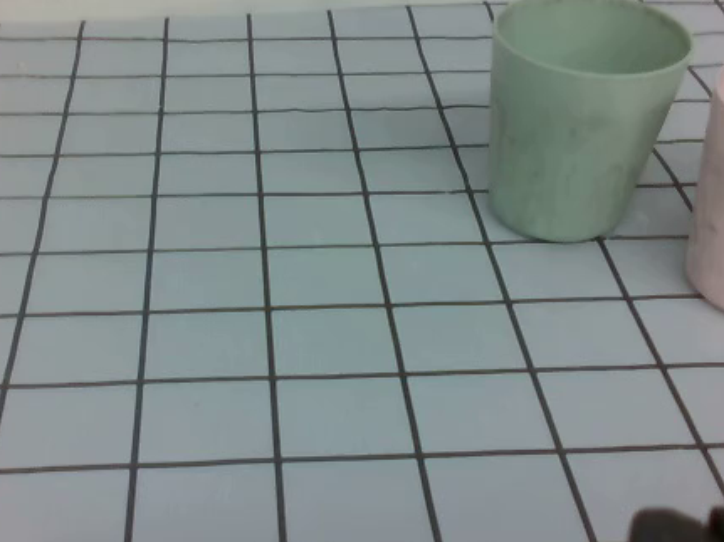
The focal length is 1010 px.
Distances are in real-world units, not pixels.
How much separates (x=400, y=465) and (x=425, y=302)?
7.9 cm

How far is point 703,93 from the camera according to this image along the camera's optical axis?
51.3 centimetres

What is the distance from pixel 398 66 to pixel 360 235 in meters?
0.142

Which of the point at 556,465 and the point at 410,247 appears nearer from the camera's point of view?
the point at 556,465

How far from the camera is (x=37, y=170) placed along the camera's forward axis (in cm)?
42.0

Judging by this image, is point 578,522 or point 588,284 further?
point 588,284

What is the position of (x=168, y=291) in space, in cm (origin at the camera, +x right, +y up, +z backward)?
(-7.1, -0.7, -36.8)

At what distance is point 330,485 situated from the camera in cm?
30.6

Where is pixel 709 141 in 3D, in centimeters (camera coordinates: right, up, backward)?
(12.1, 4.5, -37.1)

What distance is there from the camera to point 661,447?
33.0 cm

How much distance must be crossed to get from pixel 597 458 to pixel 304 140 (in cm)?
20.2

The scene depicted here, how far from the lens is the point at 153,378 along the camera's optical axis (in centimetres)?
33.4

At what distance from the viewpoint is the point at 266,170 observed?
1.422 feet

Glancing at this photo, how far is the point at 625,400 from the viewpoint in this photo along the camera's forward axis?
1.132 feet

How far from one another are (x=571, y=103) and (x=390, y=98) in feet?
0.452

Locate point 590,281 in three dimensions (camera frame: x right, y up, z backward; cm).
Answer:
(8.6, -0.4, -39.3)

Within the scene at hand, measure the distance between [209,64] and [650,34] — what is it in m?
0.209

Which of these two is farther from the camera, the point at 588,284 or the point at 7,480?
the point at 588,284

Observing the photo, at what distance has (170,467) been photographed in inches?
12.02

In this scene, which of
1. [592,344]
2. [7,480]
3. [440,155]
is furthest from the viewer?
[440,155]

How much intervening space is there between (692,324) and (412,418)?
0.117 m

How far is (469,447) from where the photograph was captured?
323mm

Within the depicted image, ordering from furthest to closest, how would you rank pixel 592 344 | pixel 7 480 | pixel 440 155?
pixel 440 155
pixel 592 344
pixel 7 480
